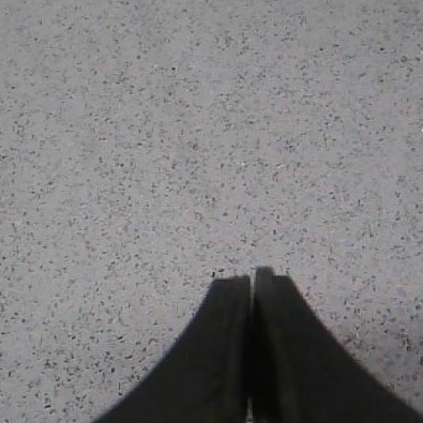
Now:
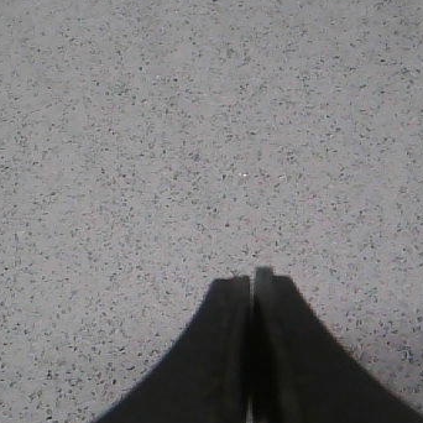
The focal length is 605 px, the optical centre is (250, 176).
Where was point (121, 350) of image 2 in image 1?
[120, 339]
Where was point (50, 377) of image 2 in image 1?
[48, 366]
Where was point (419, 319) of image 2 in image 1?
[417, 307]
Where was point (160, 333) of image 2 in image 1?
[158, 321]
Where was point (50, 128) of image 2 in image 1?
[47, 117]
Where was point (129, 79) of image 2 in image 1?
[126, 68]
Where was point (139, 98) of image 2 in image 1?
[137, 87]
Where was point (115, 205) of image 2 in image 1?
[113, 195]
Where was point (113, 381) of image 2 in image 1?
[111, 370]
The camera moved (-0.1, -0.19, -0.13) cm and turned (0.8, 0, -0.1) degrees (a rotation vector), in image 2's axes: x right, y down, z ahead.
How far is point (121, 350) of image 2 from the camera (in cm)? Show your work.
Match in image 1: (120, 339)
Lens distortion: small
With the camera's turn undone = (120, 339) rotated by (-0.8, 0, 0.1) degrees = (119, 348)
Shift in x = 119 - 121 = -2 px, too small to triangulate
Estimated depth: about 33.5 cm
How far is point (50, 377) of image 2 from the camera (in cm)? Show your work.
Match in image 1: (48, 366)
Lens distortion: small
With the camera's turn undone = (48, 366) rotated by (-0.8, 0, 0.1) degrees = (47, 375)
Shift in x = 47 - 50 = -3 px, too small to triangulate
Estimated depth: about 33.4 cm
